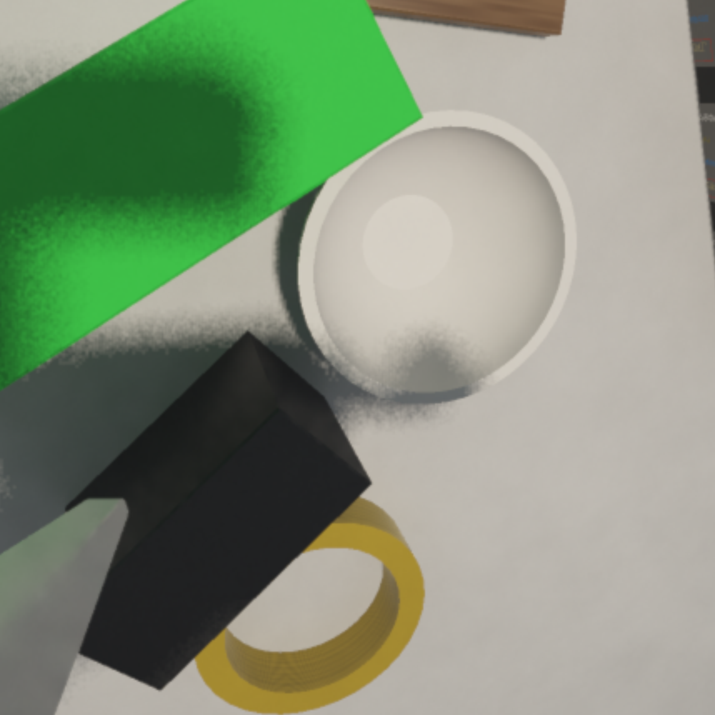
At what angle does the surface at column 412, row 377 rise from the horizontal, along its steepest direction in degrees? Approximately 71 degrees
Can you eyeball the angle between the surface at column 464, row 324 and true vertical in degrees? Approximately 41 degrees
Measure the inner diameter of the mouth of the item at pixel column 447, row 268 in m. Approximately 0.093m
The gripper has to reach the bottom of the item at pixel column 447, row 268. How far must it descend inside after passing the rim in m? Approximately 0.039m
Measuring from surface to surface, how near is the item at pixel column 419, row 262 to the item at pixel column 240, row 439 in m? Approximately 0.017m
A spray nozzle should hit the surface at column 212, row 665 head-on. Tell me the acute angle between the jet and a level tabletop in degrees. Approximately 90 degrees
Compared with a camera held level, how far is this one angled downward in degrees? Approximately 63 degrees
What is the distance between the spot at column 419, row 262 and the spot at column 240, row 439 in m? Approximately 0.106m
